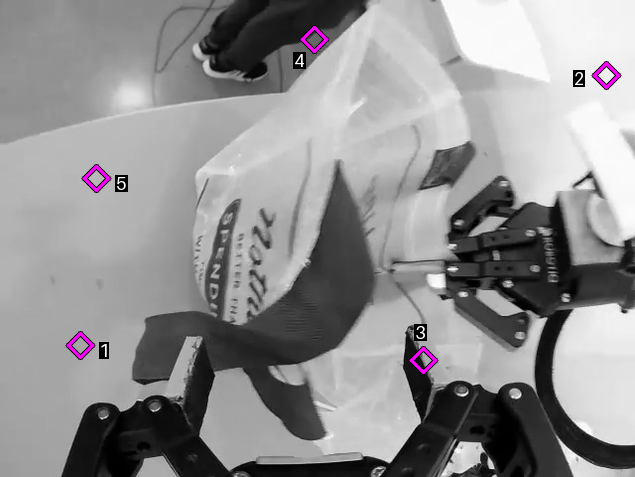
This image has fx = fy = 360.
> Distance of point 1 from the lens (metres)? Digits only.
0.345
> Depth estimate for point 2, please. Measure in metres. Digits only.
0.782
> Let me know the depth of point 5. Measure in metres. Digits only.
0.361
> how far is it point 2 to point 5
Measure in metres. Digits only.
1.335
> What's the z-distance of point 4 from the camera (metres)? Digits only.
1.561
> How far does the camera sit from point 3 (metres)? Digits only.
0.114
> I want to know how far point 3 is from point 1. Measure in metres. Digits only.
0.395
